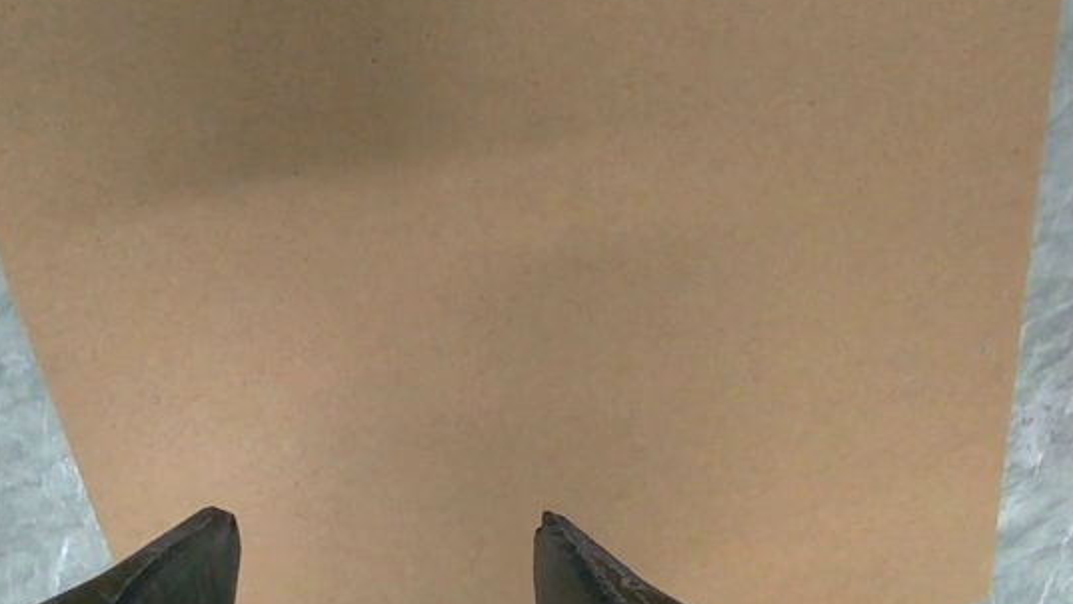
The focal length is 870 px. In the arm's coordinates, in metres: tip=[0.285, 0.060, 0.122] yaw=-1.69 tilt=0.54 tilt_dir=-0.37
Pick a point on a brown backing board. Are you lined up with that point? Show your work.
Brown backing board: at (504, 229)
Going straight down, the gripper lands at: (341, 347)
Gap right in the picture ≈ 0.047 m
Gap up in the picture ≈ 0.034 m
Picture right, in the arm's axes = (cos(yaw), sin(yaw)) = (cos(-1.69), sin(-1.69)) = (-0.119, -0.993)
Picture up, in the arm's axes = (-sin(yaw), cos(yaw)) = (0.993, -0.119)
Move = gap right · picture right + gap up · picture up = 0.047 · (-0.119, -0.993) + 0.034 · (0.993, -0.119) = (0.028, -0.051) m
Goal = tip + move = (0.285, 0.060) + (0.028, -0.051) = (0.313, 0.009) m
Distance to move = √(0.028² + (-0.051)²) = 0.058 m
Lined up (within 0.02 m)? 0.058 ≥ 0.02, so no
